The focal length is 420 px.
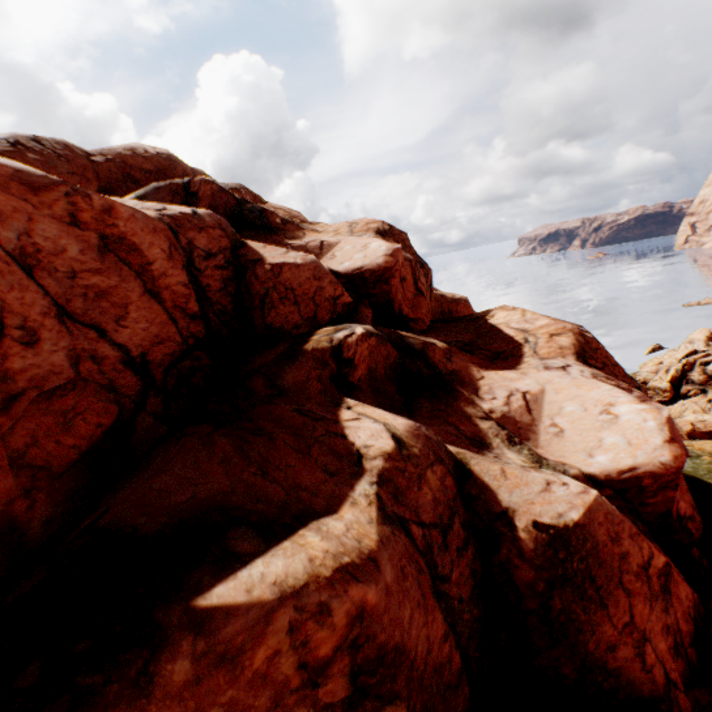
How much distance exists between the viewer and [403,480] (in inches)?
480

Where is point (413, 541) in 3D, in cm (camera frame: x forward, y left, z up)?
(1082, -146, -473)

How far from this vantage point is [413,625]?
9048 millimetres

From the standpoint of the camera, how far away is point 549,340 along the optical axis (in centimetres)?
2298

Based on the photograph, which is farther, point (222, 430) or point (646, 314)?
point (646, 314)

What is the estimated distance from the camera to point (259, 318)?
1999cm

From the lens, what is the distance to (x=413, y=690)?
343 inches

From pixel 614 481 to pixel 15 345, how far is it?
2014cm

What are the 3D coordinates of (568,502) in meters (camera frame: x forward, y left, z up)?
(13.23, -6.55, -4.50)

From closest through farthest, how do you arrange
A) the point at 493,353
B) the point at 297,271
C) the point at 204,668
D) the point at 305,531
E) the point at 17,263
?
the point at 204,668, the point at 305,531, the point at 17,263, the point at 297,271, the point at 493,353

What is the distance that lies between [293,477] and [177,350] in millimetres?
9325

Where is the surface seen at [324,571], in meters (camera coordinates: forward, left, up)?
(7.84, 0.59, -4.01)

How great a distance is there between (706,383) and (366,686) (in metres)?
48.4

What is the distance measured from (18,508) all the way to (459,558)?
11355 millimetres

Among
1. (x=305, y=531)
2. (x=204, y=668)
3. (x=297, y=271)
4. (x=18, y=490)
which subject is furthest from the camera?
(x=297, y=271)

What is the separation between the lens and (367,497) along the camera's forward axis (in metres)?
10.8

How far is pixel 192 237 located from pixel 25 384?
10787mm

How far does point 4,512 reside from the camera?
9430 millimetres

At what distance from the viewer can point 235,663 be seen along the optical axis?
6406 mm

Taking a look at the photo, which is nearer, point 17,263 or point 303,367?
point 17,263

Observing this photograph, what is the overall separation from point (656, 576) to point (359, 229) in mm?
25408

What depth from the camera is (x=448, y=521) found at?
40.8 ft
